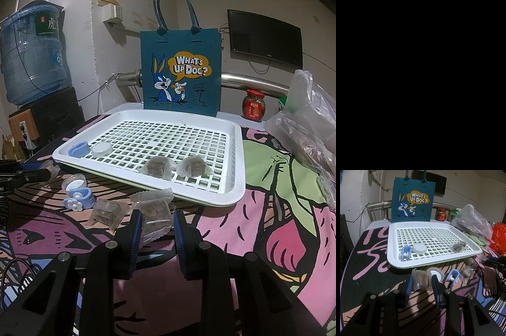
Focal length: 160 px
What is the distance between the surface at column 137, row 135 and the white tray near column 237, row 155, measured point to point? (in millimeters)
208mm

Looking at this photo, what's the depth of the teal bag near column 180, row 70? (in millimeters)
438mm

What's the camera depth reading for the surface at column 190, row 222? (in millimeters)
172mm

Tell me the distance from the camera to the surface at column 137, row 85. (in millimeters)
574mm

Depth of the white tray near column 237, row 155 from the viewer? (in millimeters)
217mm

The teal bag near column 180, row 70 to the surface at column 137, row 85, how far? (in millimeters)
214mm

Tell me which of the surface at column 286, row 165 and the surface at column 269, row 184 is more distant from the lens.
the surface at column 286, row 165

